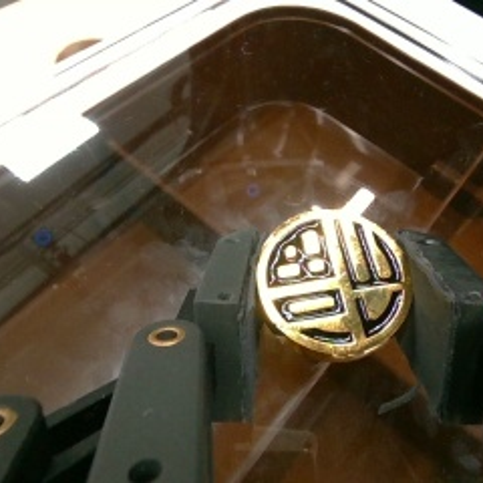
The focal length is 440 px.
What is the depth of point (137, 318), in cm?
19.0
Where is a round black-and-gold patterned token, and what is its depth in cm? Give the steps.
Pixel: (333, 274)
Endpoints: (266, 240), (399, 323)
Apparent span = √((399 − 266)² + (323 − 240)²) = 157 px
Real span ≈ 3.3 cm
Distance = focal length × real span / apparent span = 440 × 3.3 / 157 = 9.2 cm
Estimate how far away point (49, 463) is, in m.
0.059
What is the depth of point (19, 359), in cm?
17.6
